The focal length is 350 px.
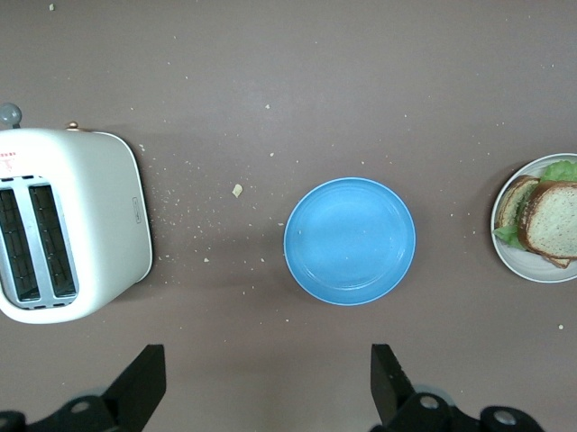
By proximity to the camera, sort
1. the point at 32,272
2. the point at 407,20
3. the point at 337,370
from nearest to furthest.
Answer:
the point at 32,272 → the point at 407,20 → the point at 337,370

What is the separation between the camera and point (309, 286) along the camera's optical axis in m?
0.55

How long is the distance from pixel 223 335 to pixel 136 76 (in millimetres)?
422

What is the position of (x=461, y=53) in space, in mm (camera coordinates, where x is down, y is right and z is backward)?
(-242, 246, -503)

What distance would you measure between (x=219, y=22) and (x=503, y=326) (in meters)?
0.65

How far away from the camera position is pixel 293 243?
53.8 cm

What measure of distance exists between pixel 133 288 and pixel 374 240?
0.39m

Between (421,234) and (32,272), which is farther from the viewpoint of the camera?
(421,234)

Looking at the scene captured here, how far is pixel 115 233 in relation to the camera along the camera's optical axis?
430mm

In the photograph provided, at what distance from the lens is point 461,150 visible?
52.7 cm

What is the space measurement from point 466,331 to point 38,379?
0.72 meters

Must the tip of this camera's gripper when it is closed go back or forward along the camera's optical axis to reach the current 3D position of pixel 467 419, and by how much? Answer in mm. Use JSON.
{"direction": "back", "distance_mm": 61}

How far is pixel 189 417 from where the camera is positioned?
0.60 metres

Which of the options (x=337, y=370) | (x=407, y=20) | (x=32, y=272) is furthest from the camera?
(x=337, y=370)

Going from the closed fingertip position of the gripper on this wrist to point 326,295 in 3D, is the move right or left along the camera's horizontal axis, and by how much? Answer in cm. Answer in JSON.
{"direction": "right", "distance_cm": 6.6}

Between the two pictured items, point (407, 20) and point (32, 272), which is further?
point (407, 20)

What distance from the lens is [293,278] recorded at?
1.835 ft

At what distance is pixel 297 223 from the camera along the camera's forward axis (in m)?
0.54

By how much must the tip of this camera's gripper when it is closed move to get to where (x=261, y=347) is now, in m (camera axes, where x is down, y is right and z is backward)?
(0.151, -0.039, -0.416)

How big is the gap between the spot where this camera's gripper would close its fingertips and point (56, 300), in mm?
348

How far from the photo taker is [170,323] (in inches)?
22.51

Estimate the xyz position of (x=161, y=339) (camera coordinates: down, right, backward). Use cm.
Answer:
(19.9, -21.5, -57.7)

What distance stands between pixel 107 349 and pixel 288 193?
401 mm

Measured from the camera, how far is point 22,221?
0.40 metres

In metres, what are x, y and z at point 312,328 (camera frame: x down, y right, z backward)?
(0.178, 0.035, -0.574)

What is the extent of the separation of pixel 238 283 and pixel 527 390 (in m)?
0.53
